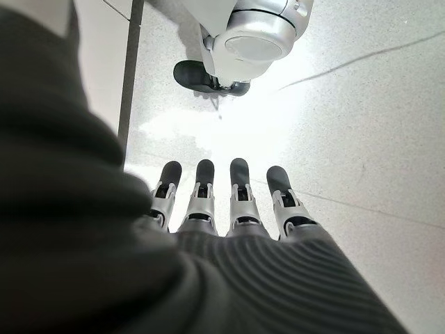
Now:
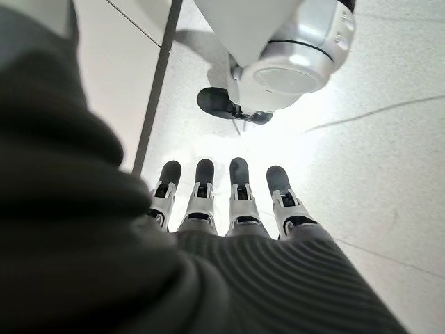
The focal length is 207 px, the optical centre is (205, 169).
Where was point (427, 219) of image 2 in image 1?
[391, 169]
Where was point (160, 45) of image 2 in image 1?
[129, 19]
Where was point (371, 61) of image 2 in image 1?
[339, 24]
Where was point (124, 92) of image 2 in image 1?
[99, 72]
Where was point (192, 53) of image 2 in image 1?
[164, 26]
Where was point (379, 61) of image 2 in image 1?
[346, 23]
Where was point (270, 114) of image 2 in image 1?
[247, 84]
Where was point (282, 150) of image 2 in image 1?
[261, 119]
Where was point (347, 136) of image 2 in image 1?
[319, 99]
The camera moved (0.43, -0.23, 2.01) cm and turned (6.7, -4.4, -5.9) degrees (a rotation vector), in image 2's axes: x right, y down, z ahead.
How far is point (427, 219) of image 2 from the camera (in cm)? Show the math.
Same point in image 1: (391, 169)
Lens distortion: small
Without the rotation = (391, 169) rotated by (-6.7, 4.4, 5.9) degrees = (422, 216)
Disparity in x = 422 − 427 = -5 px, too small to triangulate
Estimated depth ≈ 40.8 cm
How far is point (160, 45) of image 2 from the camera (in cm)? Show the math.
Same point in image 1: (129, 19)
Lens distortion: small
Without the rotation = (129, 19) rotated by (-6.7, 4.4, 5.9) degrees = (164, 50)
Disparity in y = 50 − 45 = 5 px, too small to triangulate
Estimated depth ≈ 40.0 cm
